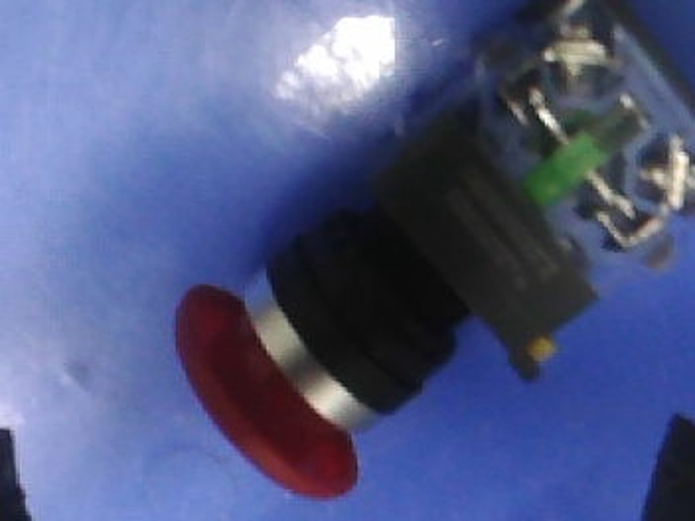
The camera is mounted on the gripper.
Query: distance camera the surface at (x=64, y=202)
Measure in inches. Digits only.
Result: 6.9
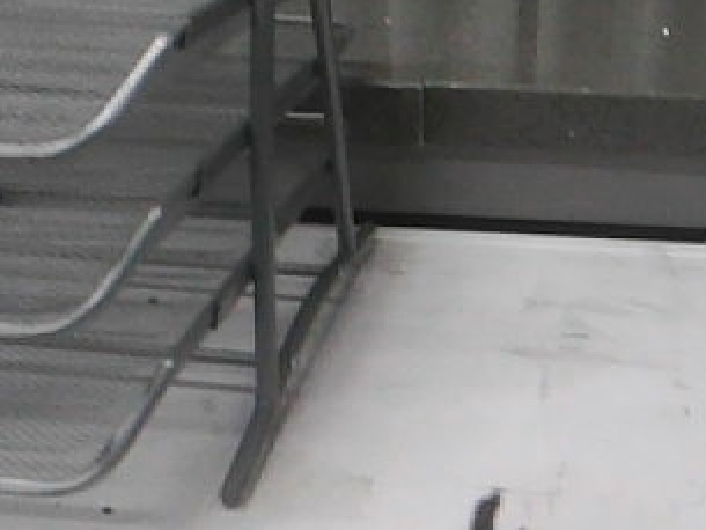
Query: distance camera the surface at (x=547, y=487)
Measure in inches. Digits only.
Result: 18.3
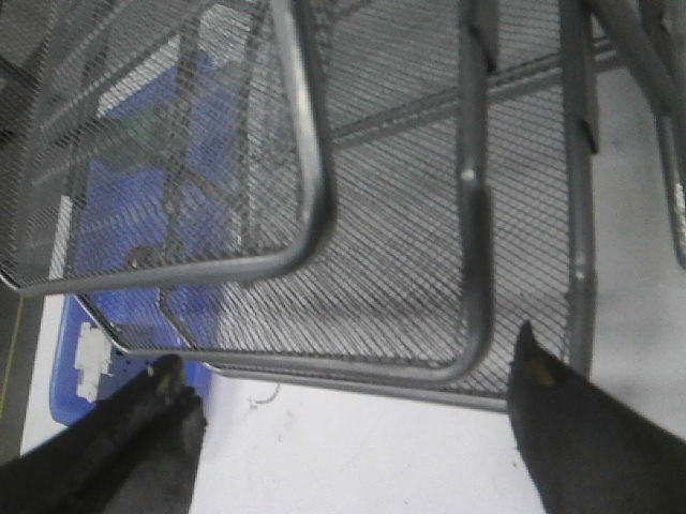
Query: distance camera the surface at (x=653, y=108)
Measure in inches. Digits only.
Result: 7.8
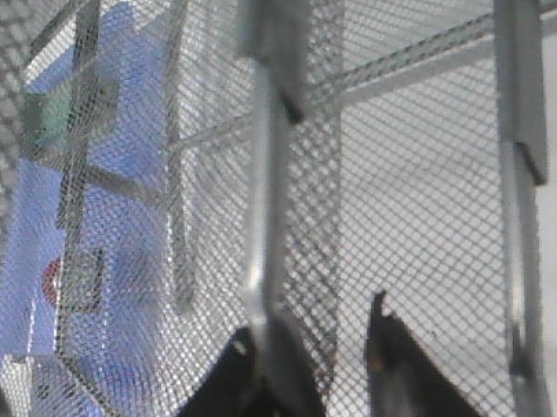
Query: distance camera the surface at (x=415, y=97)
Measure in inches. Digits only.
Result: 10.1
